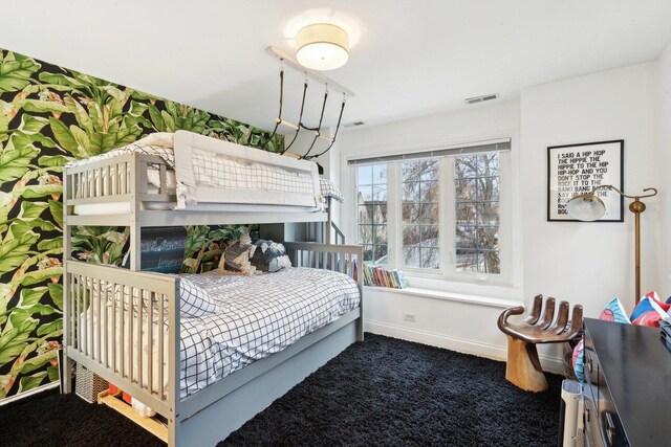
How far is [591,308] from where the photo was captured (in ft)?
7.63

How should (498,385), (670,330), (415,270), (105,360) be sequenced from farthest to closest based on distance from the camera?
(415,270) → (498,385) → (105,360) → (670,330)

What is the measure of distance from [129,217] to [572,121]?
299cm

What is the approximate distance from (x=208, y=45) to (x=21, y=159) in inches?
57.3

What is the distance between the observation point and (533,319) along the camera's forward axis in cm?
237

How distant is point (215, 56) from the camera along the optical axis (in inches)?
81.4

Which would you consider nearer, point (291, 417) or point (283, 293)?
point (291, 417)

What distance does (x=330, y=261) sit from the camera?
11.4 feet

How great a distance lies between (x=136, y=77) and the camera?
7.84 ft

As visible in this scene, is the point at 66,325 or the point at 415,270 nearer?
the point at 66,325

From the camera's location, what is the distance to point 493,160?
120 inches

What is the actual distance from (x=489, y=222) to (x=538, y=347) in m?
1.13

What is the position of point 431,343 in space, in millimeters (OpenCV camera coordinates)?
(902, 1133, 3025)

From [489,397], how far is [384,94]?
2398 mm

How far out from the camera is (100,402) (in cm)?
204

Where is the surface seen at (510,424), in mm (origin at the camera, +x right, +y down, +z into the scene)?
(1003, 1157, 1851)

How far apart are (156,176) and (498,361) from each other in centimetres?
287

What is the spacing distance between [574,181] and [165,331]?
2.83 meters

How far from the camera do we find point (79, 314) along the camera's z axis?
2.09 metres

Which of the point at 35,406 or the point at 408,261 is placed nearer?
the point at 35,406

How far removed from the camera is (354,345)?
301 centimetres

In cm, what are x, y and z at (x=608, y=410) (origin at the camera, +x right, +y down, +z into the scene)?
(67, 46, 79)

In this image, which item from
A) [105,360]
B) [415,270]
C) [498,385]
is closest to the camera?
[105,360]
